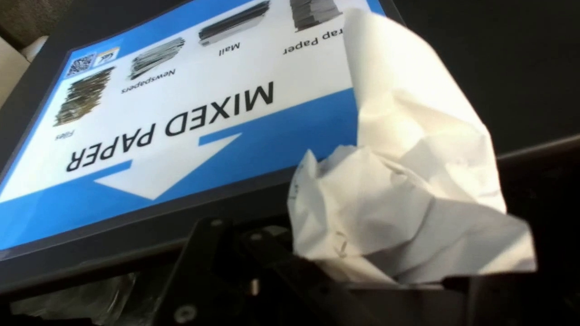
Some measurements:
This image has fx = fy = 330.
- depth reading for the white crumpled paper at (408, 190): 11.9 cm
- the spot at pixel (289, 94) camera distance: 18.0 cm
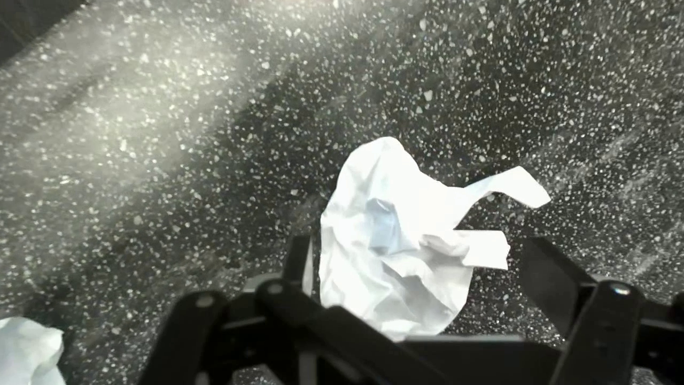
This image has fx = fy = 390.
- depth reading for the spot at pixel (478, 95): 22.4 cm
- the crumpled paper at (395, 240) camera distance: 21.5 cm
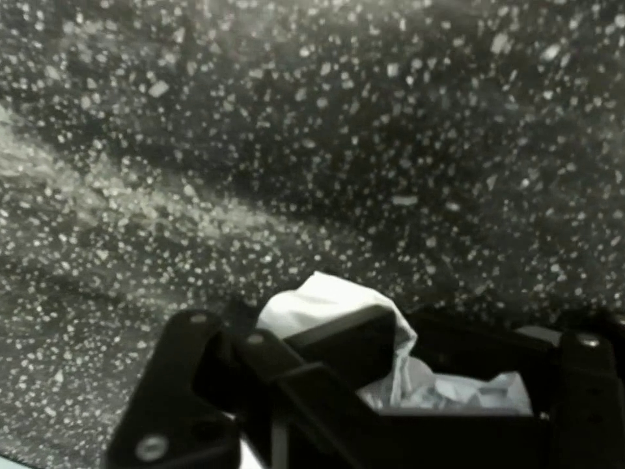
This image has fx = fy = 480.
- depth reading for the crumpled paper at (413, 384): 13.8 cm
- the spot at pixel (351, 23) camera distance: 11.5 cm
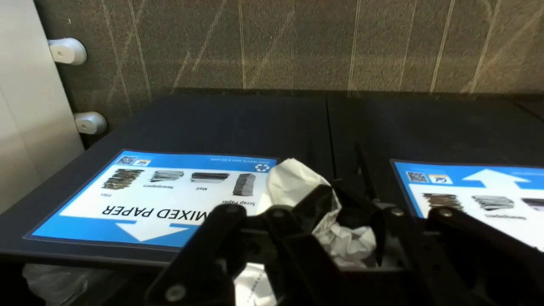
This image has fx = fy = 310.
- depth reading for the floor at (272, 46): 85.0 cm
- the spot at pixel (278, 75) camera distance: 88.7 cm
